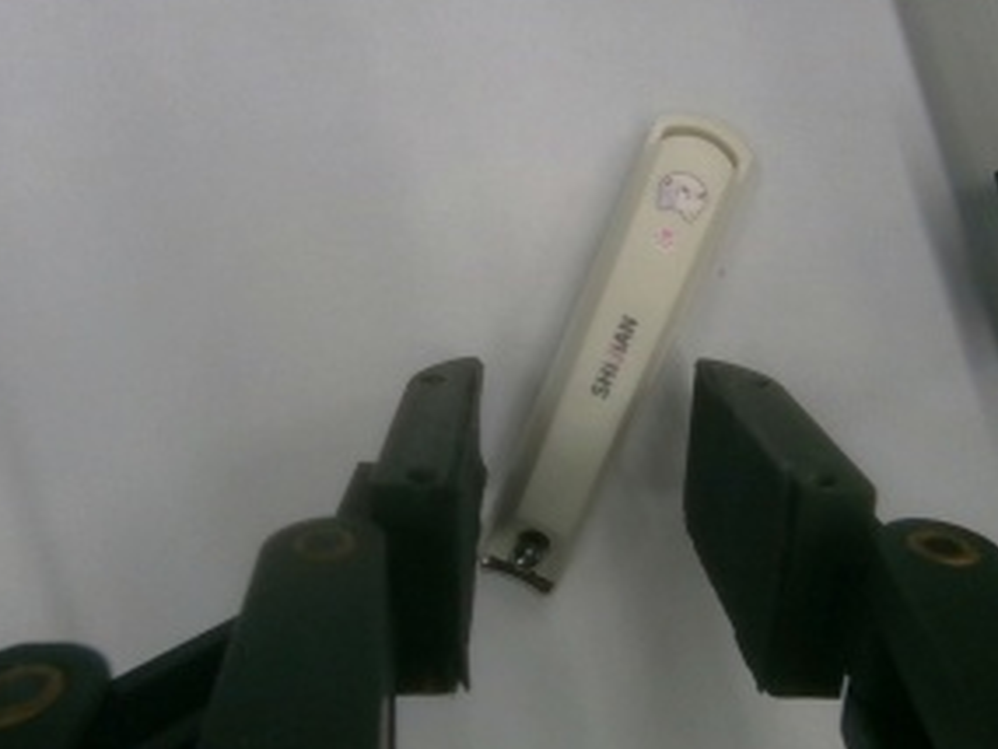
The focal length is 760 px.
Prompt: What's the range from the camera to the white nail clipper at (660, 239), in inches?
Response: It's about 4.2 in away.

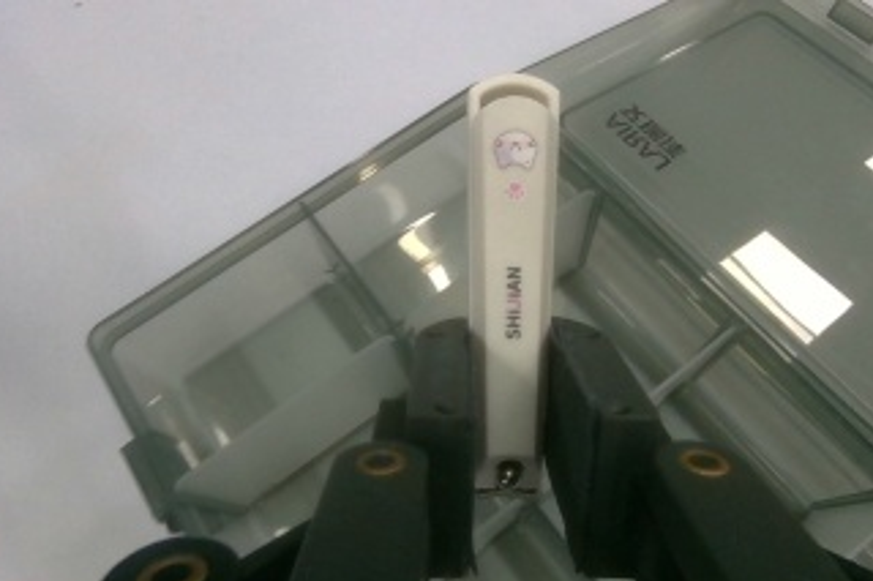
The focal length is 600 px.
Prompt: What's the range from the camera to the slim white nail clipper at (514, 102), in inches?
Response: It's about 3.1 in away.

